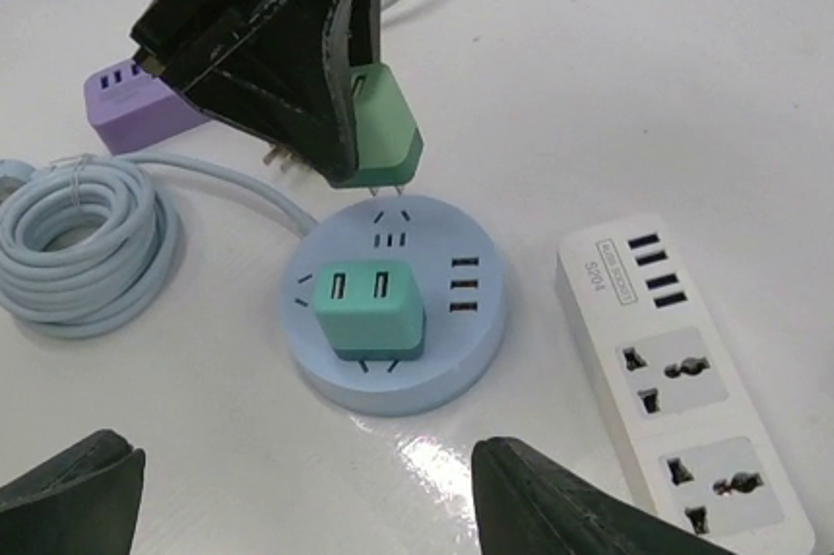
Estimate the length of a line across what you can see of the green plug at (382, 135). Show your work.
Physical size ≈ 4.5 cm
Edges: (373, 188), (393, 73)
Size in pixels = √((393 − 373)² + (188 − 73)²) = 117 px
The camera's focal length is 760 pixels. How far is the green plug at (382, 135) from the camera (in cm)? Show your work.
Distance = focal length × physical size ÷ size in pixels = 760 × 4.5 ÷ 117 = 29.2 cm
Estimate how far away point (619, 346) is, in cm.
31.2
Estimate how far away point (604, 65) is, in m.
0.417
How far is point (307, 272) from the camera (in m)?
0.374
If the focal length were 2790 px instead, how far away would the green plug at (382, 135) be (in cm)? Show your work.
Distance = focal length × physical size ÷ size in pixels = 2790 × 4.5 ÷ 117 = 107.3 cm
